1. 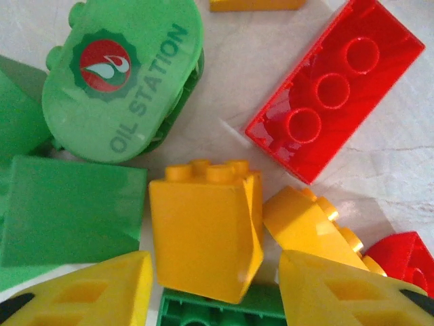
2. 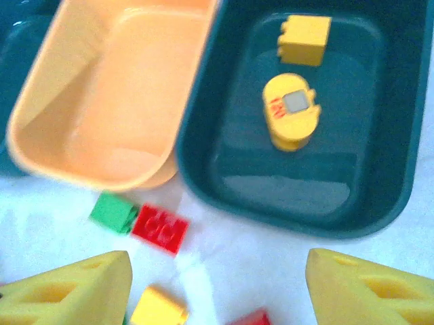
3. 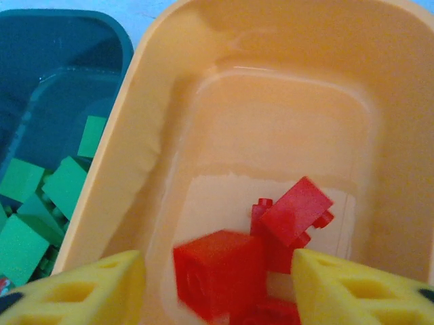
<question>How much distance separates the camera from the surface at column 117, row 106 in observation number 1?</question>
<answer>roughly 84 mm</answer>
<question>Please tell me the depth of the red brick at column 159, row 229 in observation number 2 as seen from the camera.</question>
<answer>roughly 237 mm</answer>
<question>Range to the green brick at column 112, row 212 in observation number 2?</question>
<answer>roughly 258 mm</answer>
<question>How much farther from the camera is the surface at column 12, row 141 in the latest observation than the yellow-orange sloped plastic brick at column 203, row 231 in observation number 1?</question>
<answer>155 mm</answer>
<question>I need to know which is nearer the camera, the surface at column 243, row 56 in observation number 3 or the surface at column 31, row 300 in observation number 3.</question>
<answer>the surface at column 31, row 300 in observation number 3</answer>
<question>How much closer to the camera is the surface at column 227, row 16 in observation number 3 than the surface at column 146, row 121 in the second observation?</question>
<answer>128 mm</answer>
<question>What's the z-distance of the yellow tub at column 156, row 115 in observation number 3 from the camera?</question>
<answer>roughly 176 mm</answer>
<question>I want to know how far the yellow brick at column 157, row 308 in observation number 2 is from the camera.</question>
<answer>roughly 225 mm</answer>
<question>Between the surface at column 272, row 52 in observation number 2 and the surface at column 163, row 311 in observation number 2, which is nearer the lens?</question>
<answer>the surface at column 163, row 311 in observation number 2</answer>
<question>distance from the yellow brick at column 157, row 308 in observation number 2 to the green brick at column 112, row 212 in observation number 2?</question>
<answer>roughly 97 mm</answer>
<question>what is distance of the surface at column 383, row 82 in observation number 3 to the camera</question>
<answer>roughly 157 mm</answer>
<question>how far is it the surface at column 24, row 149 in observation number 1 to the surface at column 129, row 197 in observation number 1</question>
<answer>roughly 48 mm</answer>
